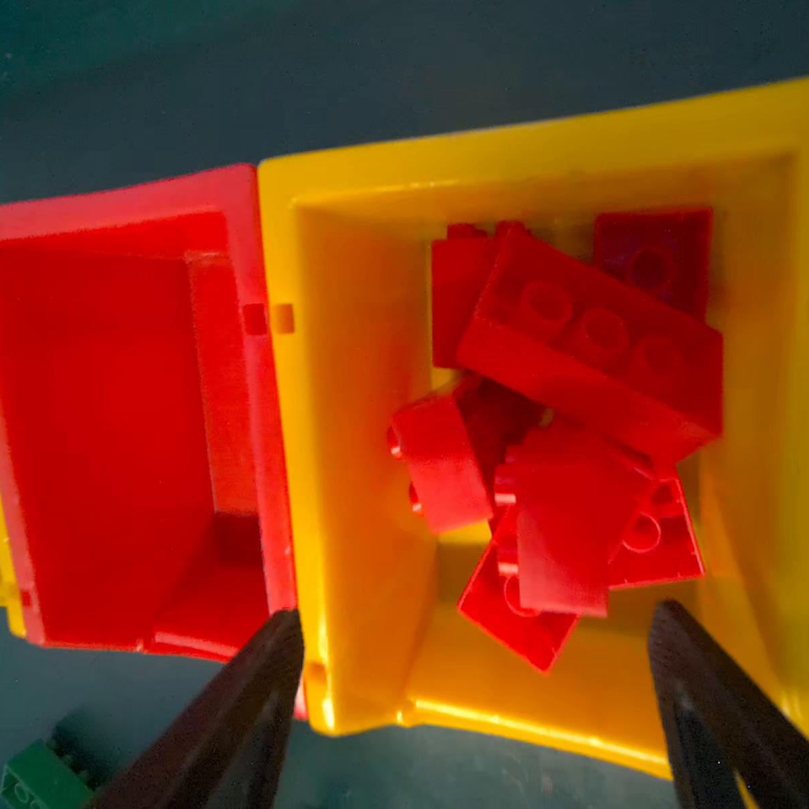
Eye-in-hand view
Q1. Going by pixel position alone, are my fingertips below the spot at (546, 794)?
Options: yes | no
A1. no

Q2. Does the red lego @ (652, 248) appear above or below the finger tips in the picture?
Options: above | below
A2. above

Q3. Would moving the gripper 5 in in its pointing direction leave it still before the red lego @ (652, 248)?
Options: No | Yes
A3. No

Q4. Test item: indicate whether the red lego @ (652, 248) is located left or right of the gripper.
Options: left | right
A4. right

